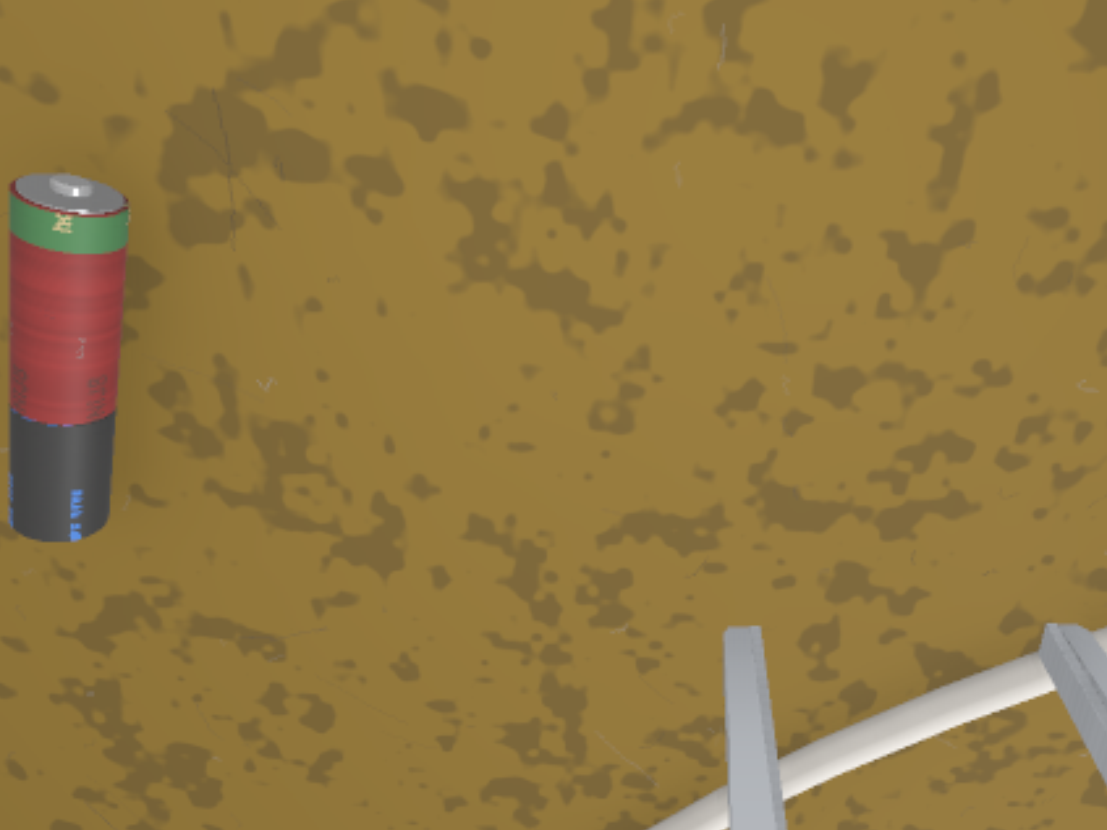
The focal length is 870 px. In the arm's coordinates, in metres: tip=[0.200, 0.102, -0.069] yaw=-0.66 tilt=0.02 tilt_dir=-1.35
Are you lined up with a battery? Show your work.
Battery: pixel (64, 352)
Going straight down, the gripper lands at: (869, 550)
Offset right in the picture: about -0.094 m
Offset up in the picture: about 0.037 m
Picture right, in the arm's axes = (cos(yaw), sin(yaw)) = (cos(-0.66), sin(-0.66)) = (0.790, -0.613)
Picture up, in the arm's axes = (-sin(yaw), cos(yaw)) = (0.613, 0.790)
Move = offset right * picture right + offset up * picture up = -0.094 * (0.790, -0.613) + 0.037 * (0.613, 0.790) = (-0.052, 0.087) m
Target = tip + move = (0.200, 0.102) + (-0.052, 0.087) = (0.148, 0.189) m
Length of the move = sqrt((-0.052)^2 + 0.087^2) = 0.101 m
Lined up (within 0.02 m)? 0.101 >= 0.02, so no
